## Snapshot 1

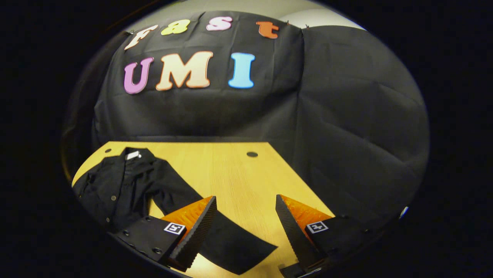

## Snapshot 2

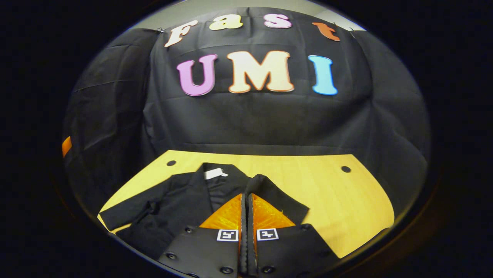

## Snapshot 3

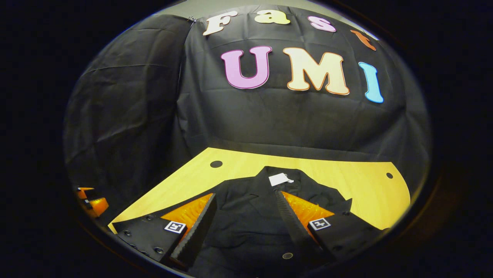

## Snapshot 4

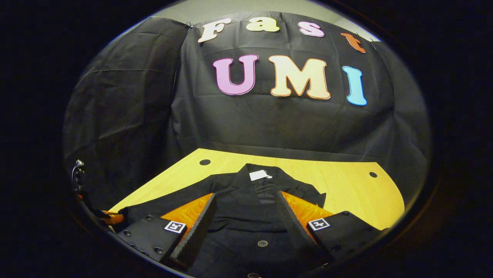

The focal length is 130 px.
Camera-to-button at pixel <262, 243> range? Approximately 7.6 inches
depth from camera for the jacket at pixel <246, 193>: Approximately 14.6 inches
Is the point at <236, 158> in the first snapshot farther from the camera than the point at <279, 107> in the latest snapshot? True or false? False
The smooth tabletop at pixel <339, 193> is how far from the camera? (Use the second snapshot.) Approximately 12.5 inches
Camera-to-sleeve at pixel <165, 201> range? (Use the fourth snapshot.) Approximately 12.1 inches
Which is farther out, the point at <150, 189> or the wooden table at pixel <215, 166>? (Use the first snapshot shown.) The wooden table at pixel <215, 166>
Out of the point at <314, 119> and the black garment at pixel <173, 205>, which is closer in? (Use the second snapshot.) The black garment at pixel <173, 205>
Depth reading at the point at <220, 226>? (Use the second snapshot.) Approximately 3.0 inches
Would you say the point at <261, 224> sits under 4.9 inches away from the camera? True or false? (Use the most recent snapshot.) False
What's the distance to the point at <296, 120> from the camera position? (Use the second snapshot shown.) Approximately 27.1 inches
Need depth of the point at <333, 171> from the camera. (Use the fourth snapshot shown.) Approximately 18.1 inches
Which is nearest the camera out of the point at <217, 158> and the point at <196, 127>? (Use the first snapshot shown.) The point at <217, 158>
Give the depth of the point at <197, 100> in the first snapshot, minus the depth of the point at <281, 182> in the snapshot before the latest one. 12.7 inches
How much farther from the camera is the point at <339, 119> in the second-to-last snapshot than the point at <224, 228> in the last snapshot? 12.0 inches
